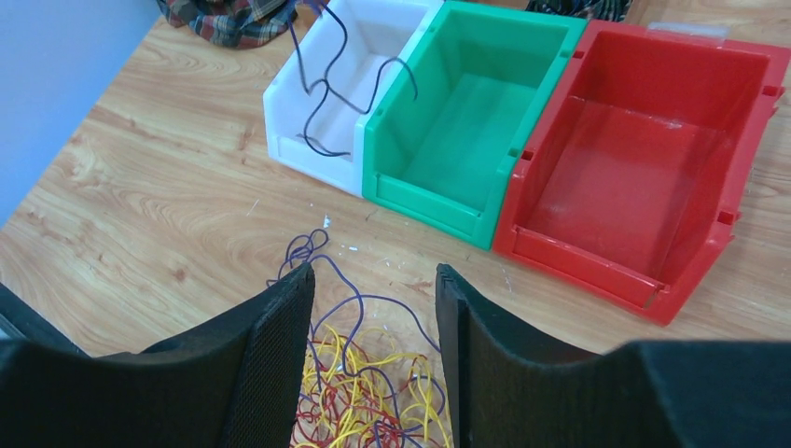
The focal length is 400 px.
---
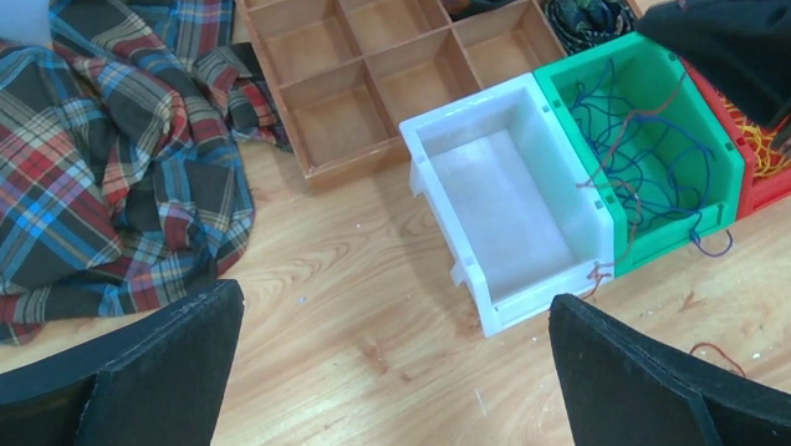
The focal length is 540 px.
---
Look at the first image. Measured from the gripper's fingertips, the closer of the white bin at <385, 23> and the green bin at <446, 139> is the green bin.
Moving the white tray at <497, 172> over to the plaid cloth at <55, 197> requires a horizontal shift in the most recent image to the left.
